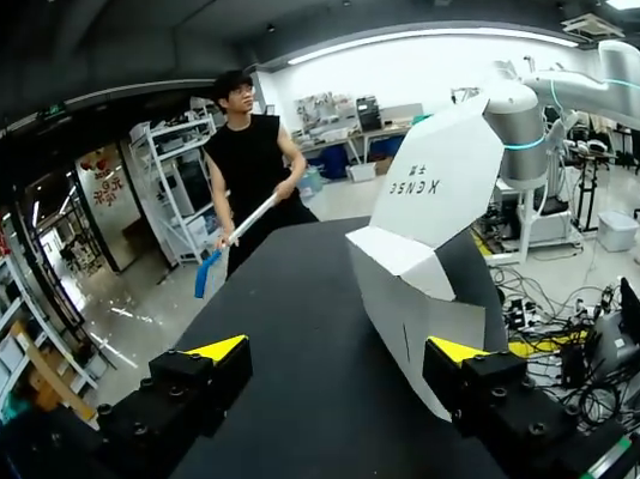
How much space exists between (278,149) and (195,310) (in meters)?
1.628

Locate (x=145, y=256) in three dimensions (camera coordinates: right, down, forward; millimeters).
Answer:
(-3111, 270, 3725)

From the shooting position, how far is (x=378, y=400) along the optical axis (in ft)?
0.932

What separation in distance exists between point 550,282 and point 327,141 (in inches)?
160.34

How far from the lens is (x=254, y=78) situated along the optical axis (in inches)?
166.81

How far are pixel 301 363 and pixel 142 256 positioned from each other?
4.477 meters

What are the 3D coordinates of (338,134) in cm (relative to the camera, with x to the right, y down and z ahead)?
(31.4, -191.7, 433.9)

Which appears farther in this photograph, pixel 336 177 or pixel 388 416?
pixel 336 177

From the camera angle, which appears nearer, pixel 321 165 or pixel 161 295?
pixel 161 295

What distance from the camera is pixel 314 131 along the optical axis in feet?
15.420

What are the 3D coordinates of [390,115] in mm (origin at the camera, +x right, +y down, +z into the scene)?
(1246, -2300, 4137)

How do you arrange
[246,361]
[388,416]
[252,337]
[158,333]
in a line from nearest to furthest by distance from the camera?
1. [246,361]
2. [388,416]
3. [252,337]
4. [158,333]

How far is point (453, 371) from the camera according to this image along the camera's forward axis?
75mm

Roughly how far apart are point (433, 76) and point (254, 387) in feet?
16.124

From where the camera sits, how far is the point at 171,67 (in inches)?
108.39

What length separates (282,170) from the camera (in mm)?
1314

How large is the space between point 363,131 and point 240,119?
3514mm

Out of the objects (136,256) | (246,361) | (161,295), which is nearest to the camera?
(246,361)

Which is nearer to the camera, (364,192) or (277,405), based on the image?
(277,405)

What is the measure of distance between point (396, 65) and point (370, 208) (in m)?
2.983

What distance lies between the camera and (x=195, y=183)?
3.034 meters

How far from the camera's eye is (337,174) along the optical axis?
178.18 inches

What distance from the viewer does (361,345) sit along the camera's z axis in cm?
38.2
